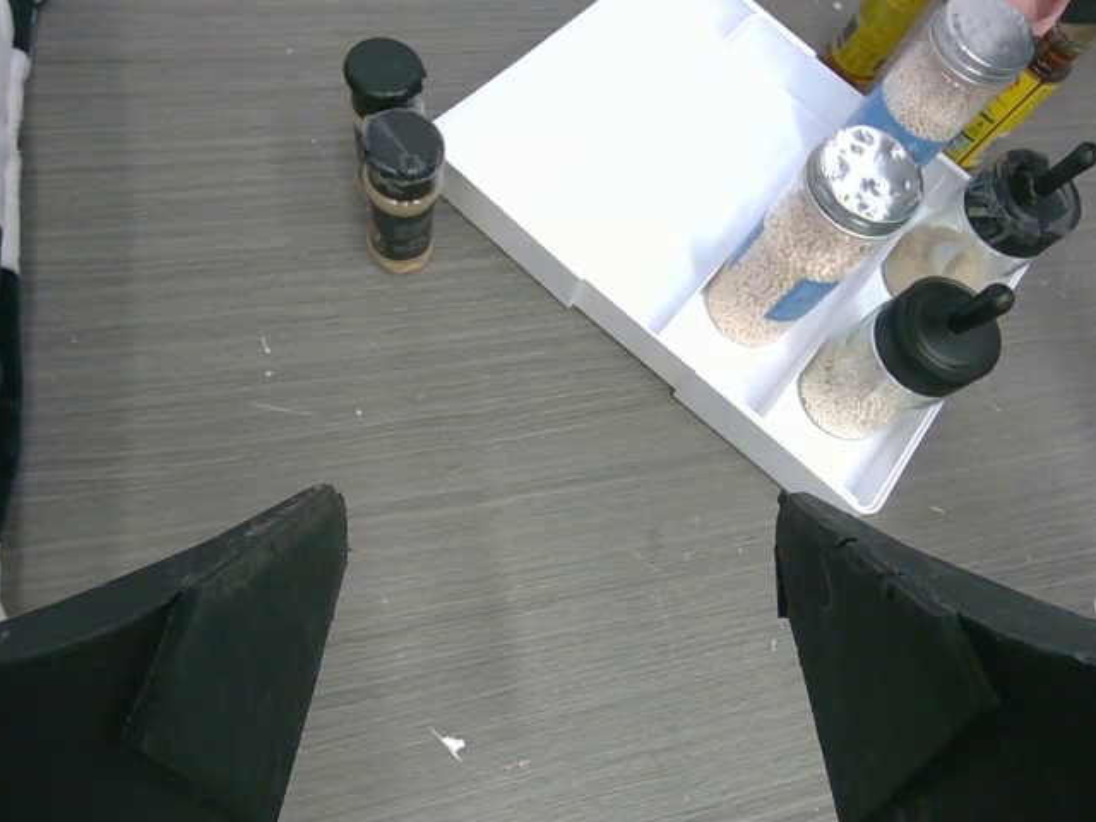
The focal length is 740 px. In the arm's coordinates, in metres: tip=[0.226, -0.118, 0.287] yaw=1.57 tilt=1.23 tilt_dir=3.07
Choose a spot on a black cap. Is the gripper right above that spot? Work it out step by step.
Black cap: pixel (937, 333)
Where the gripper would land: (462, 619)
Gap right in the image ≈ 0.228 m
Gap up in the image ≈ 0.138 m
Image right, in the arm's axes = (cos(yaw), sin(yaw)) = (cos(1.57), sin(1.57)) = (0.001, 1.000)
Image up, in the arm's axes = (-sin(yaw), cos(yaw)) = (-1.000, 0.001)
Move = gap right · image right + gap up · image up = 0.228 · (0.001, 1.000) + 0.138 · (-1.000, 0.001) = (-0.138, 0.228) m
Target = tip + move = (0.226, -0.118) + (-0.138, 0.228) = (0.088, 0.110) m
Length of the move = √((-0.138)² + 0.228²) = 0.267 m
Lined up (within 0.02 m)? 0.267 ≥ 0.02, so no
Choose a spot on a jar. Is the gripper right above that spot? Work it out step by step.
Jar: pixel (846, 204)
Where the gripper would land: (462, 619)
Gap right in the image ≈ 0.161 m
Gap up in the image ≈ 0.182 m
Image right, in the arm's axes = (cos(yaw), sin(yaw)) = (cos(1.57), sin(1.57)) = (0.001, 1.000)
Image up, in the arm's axes = (-sin(yaw), cos(yaw)) = (-1.000, 0.001)
Move = gap right · image right + gap up · image up = 0.161 · (0.001, 1.000) + 0.182 · (-1.000, 0.001) = (-0.182, 0.161) m
Target = tip + move = (0.226, -0.118) + (-0.182, 0.161) = (0.044, 0.043) m
Length of the move = √((-0.182)² + 0.161²) = 0.243 m
Lined up (within 0.02 m)? 0.243 ≥ 0.02, so no
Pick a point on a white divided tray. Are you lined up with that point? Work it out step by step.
White divided tray: pixel (629, 144)
Where the gripper would land: (462, 619)
Gap right in the image ≈ 0.098 m
Gap up in the image ≈ 0.323 m
Image right, in the arm's axes = (cos(yaw), sin(yaw)) = (cos(1.57), sin(1.57)) = (0.001, 1.000)
Image up, in the arm's axes = (-sin(yaw), cos(yaw)) = (-1.000, 0.001)
Move = gap right · image right + gap up · image up = 0.098 · (0.001, 1.000) + 0.323 · (-1.000, 0.001) = (-0.323, 0.098) m
Target = tip + move = (0.226, -0.118) + (-0.323, 0.098) = (-0.097, -0.020) m
Length of the move = √((-0.323)² + 0.098²) = 0.338 m
Lined up (within 0.02 m)? 0.338 ≥ 0.02, so no
